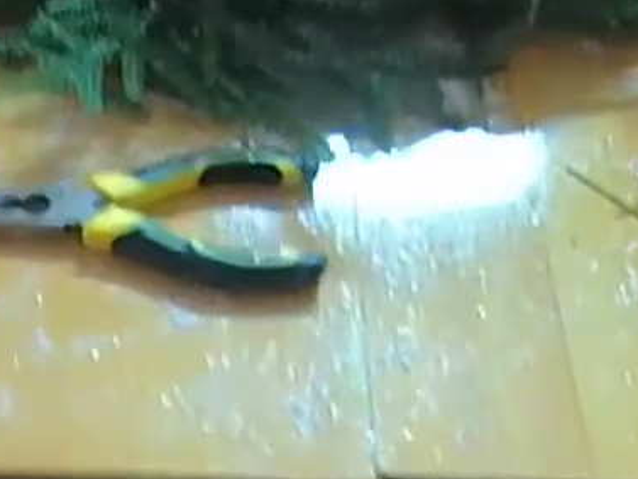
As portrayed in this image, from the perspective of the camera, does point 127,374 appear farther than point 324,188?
No

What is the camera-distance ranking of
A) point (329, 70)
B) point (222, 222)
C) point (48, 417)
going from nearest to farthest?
point (48, 417) → point (222, 222) → point (329, 70)

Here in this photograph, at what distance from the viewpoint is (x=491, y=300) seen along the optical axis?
43.8 cm

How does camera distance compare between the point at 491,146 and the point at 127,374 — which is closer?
the point at 127,374

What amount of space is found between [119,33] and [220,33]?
0.046 m

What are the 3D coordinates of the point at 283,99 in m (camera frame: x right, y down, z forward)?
(-0.016, -0.062, 0.465)

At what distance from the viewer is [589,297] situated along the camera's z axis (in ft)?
1.466

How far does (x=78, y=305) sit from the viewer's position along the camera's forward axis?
40.1 centimetres

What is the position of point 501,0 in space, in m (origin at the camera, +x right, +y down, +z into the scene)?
(0.083, -0.110, 0.494)

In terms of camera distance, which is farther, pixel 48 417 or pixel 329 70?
pixel 329 70

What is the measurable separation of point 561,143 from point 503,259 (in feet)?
0.235

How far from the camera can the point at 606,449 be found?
0.410m

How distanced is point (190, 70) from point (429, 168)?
11.3 centimetres

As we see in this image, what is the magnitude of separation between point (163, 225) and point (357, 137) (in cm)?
10.2

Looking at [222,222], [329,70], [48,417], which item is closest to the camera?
[48,417]

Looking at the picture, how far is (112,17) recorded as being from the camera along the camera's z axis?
0.445 metres

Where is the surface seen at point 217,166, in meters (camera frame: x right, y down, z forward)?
(-0.042, -0.030, 0.433)

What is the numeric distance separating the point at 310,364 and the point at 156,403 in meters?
0.061

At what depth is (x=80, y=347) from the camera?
39.3 cm

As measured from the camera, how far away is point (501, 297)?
1.442ft

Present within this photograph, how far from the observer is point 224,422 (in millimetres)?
389

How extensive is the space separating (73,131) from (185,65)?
58 mm

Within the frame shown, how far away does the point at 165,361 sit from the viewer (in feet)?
1.301
